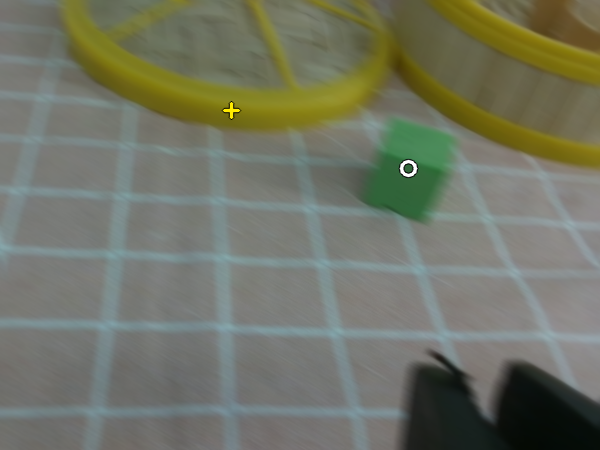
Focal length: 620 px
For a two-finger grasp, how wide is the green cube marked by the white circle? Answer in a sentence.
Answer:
A grasp on the green cube marked by the white circle requires a jaw opening of about 34 mm.
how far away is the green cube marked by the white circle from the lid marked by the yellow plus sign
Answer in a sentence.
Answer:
The green cube marked by the white circle lies at a distance from the lid marked by the yellow plus sign of about 101 mm.
